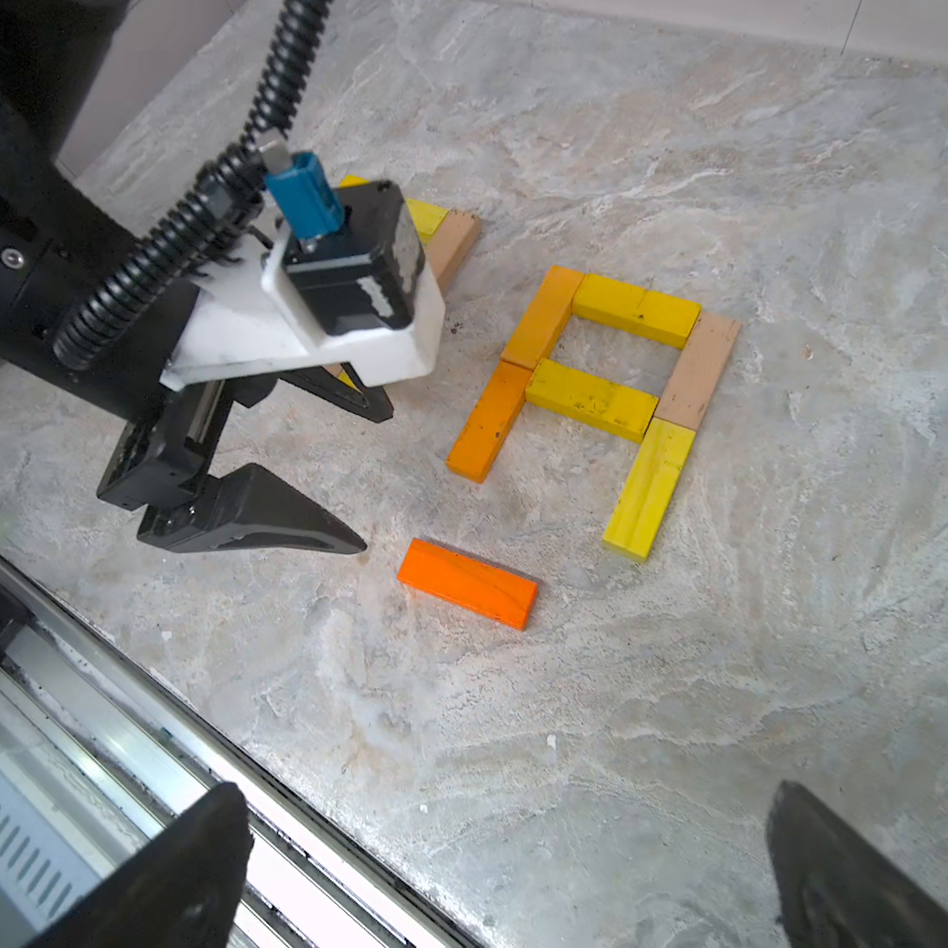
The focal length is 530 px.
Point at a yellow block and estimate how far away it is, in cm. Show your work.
Position in the image: (566, 389)
Edge pixels: (531, 379), (650, 420)
Span in the image = √((650 − 531)² + (420 − 379)²) = 126 px
Actual span ≈ 8.9 cm
Distance = focal length × actual span ÷ span in the image = 530 × 8.9 ÷ 126 = 37.4 cm
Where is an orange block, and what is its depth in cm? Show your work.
Position in the image: (440, 570)
Edge pixels: (406, 558), (530, 607)
Span in the image = √((530 − 406)² + (607 − 558)²) = 133 px
Actual span ≈ 8.7 cm
Distance = focal length × actual span ÷ span in the image = 530 × 8.7 ÷ 133 = 34.7 cm
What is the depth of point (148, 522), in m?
0.21
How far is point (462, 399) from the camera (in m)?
0.40
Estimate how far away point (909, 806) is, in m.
0.27
